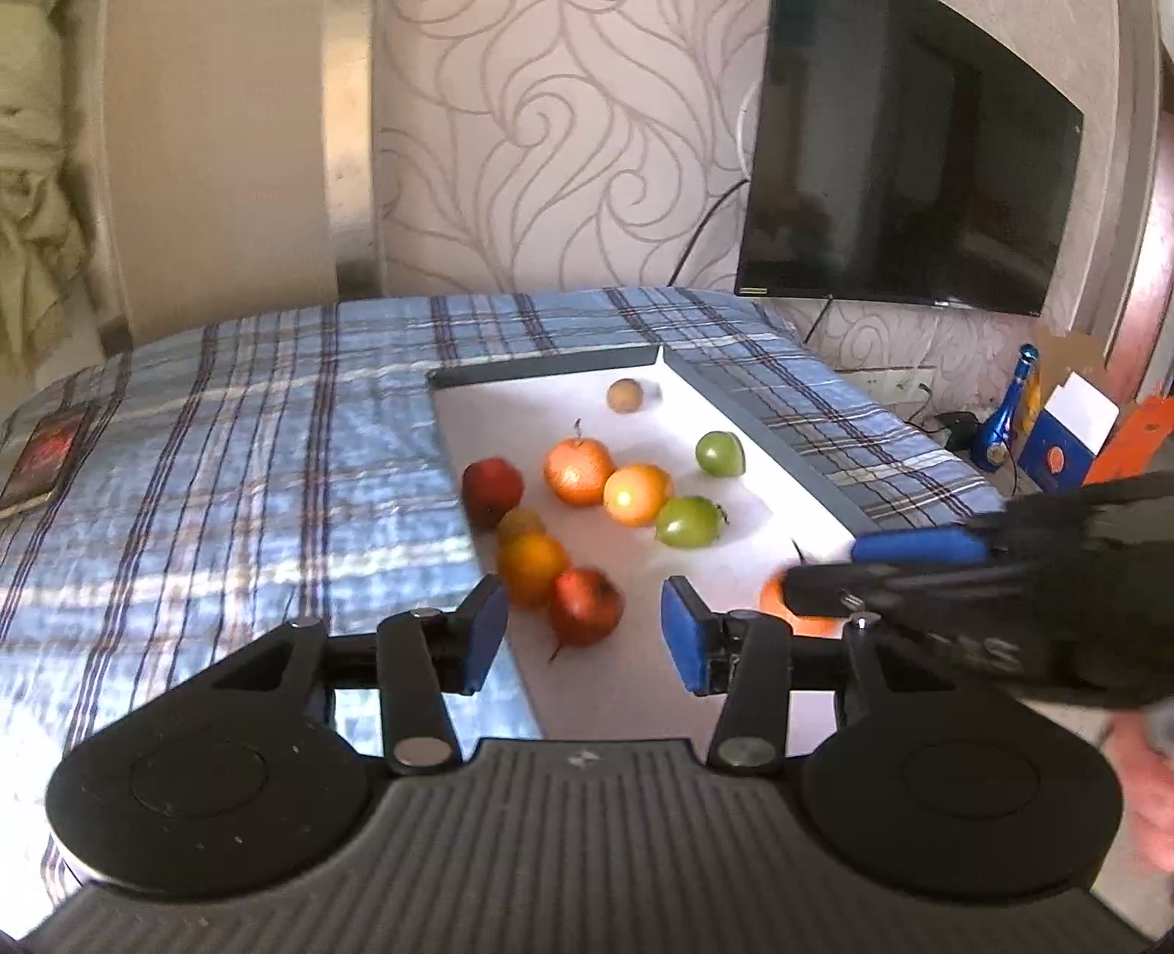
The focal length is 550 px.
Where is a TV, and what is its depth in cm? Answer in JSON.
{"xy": [910, 162], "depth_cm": 63.6}
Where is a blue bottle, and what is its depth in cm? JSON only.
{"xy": [1006, 426], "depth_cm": 97.6}
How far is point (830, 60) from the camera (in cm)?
51.4
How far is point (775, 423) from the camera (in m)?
0.39
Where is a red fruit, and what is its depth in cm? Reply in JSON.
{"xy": [585, 606], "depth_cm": 20.5}
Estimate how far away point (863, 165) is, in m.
0.62
